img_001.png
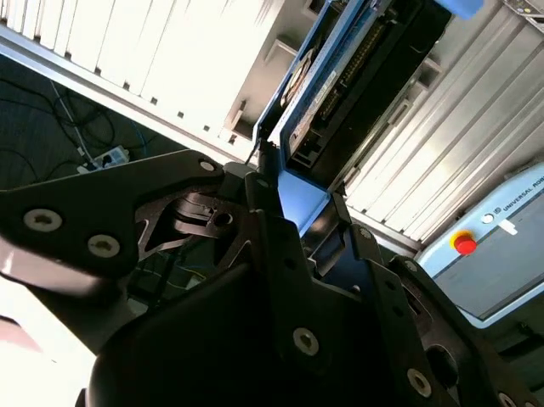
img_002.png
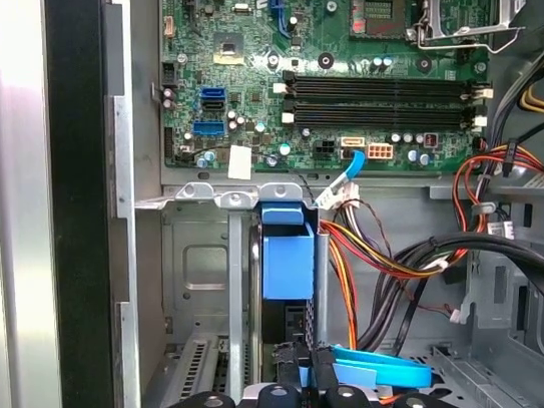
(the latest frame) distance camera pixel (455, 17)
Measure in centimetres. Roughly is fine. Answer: 31
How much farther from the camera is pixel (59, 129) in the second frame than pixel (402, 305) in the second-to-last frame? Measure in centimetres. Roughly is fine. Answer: 5
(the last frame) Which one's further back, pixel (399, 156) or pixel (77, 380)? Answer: pixel (399, 156)
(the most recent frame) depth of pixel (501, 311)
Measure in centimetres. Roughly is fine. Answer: 28
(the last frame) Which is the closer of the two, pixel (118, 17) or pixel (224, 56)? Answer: pixel (118, 17)
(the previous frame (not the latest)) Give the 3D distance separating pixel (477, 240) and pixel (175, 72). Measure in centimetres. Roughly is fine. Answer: 51
